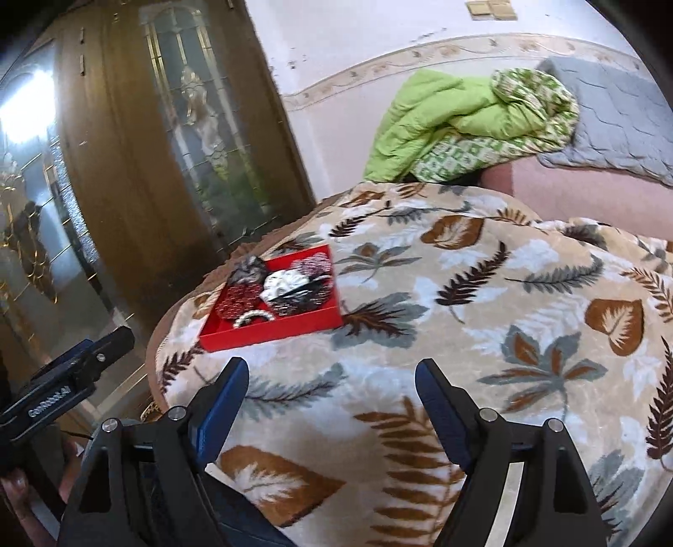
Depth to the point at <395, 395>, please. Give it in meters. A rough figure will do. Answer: 0.24 meters
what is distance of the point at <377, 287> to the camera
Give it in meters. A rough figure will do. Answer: 0.44 meters
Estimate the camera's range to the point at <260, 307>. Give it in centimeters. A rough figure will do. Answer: 45 centimeters
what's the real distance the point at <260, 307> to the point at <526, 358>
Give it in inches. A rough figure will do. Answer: 17 inches
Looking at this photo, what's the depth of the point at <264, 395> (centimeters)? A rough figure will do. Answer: 30 centimeters
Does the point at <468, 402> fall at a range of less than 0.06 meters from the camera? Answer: nope
